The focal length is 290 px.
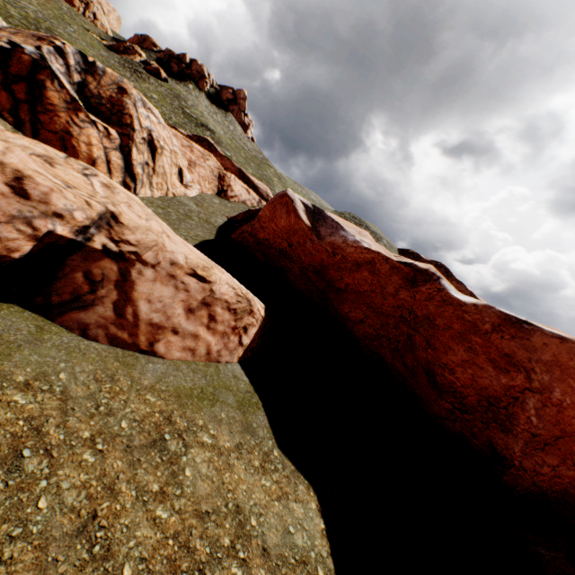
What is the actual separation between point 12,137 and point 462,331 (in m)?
20.7

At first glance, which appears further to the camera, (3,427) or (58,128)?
(58,128)

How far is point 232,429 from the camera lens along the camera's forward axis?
9.40 metres

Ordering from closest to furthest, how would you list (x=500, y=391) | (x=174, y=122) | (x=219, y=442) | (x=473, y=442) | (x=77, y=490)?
(x=77, y=490), (x=219, y=442), (x=500, y=391), (x=473, y=442), (x=174, y=122)

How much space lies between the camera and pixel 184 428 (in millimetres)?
8562

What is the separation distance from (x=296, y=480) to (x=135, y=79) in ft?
196

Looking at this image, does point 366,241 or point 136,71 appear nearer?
point 366,241

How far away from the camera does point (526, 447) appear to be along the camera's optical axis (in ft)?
44.2

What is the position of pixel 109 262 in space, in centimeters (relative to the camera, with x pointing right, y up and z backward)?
(-610, 84, -983)

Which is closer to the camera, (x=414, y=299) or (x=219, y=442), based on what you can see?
(x=219, y=442)

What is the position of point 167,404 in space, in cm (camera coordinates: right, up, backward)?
(-370, -362, -887)

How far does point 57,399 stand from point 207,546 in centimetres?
511

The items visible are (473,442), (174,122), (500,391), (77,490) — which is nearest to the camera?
(77,490)

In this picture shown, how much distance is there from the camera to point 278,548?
24.2 feet

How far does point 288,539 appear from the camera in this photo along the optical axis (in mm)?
7660

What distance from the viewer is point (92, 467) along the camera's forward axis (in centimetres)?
663

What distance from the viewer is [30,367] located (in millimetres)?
7504

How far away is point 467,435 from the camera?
15242 mm

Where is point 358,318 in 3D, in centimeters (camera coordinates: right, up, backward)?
(457, -198, -1838)

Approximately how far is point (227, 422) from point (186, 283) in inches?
212

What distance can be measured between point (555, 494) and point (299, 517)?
48.0ft

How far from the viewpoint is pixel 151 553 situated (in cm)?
602

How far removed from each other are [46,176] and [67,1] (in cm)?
7619
